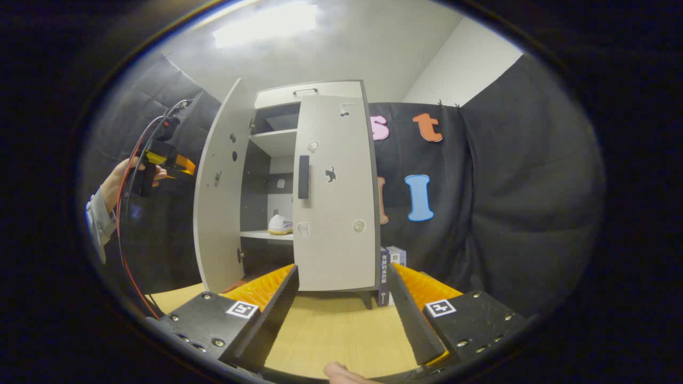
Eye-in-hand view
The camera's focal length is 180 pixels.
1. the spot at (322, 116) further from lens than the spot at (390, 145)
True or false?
False.
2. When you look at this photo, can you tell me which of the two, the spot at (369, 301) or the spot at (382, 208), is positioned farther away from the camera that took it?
That would be the spot at (382, 208).
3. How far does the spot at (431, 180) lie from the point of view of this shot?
Maybe 92.6 centimeters.
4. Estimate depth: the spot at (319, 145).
Somewhere near 52.5 centimeters.
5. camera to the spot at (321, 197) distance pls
Estimated at 50.6 centimeters.
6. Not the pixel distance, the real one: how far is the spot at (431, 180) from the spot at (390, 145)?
roughly 34.9 centimeters
